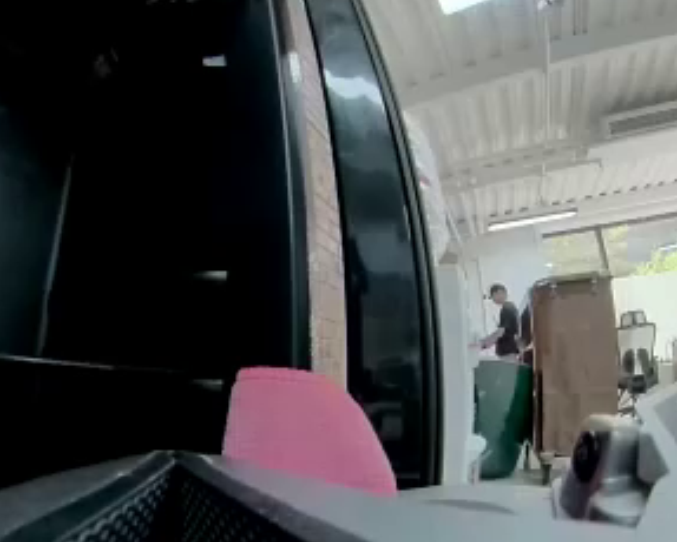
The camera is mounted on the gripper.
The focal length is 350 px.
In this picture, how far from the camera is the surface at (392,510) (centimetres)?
around 8.0 cm
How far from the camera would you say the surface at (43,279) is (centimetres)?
around 30.7 cm
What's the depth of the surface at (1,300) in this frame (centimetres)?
around 25.7 cm
